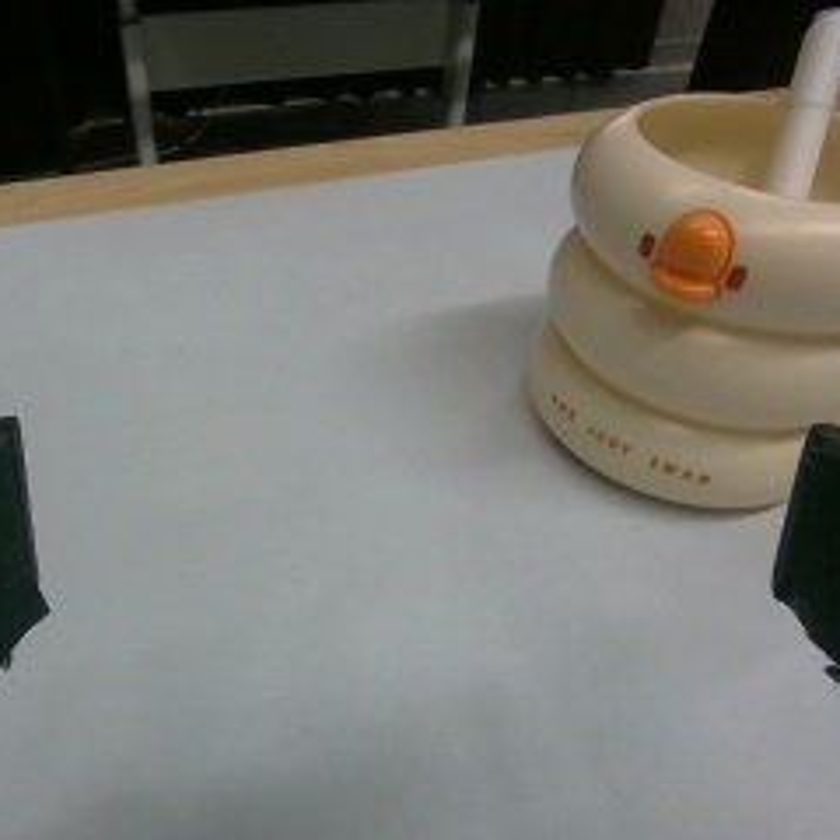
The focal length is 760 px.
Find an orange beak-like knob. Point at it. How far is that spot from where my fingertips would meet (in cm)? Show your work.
Where the fingertips would meet: at (397, 473), depth ~ 11.4 cm
Orange beak-like knob: at (694, 250), depth ~ 18.1 cm
Forward = object depth - fingertip depth = 18.1 - 11.4 = 6.7 cm
Right of the fingertips ~ 7.7 cm
Down from the fingertips ~ -4.9 cm
Straight-line distance = sqrt(forward**2 + right**2 + down**2) = sqrt(6.7**2 + 7.7**2 + (-4.9)**2) = 11.3 cm
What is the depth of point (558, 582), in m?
0.214
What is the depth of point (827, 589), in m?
0.081
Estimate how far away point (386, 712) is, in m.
0.184
